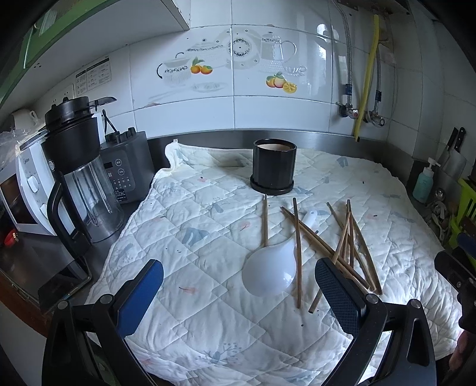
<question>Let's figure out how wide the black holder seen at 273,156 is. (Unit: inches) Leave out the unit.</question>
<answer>3.8</answer>
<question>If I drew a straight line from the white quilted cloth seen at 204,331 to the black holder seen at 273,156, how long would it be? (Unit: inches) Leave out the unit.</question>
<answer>13.5</answer>
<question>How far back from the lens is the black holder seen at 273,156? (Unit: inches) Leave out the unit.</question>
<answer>14.7</answer>
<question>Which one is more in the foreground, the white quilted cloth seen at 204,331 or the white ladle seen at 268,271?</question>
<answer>white quilted cloth</answer>
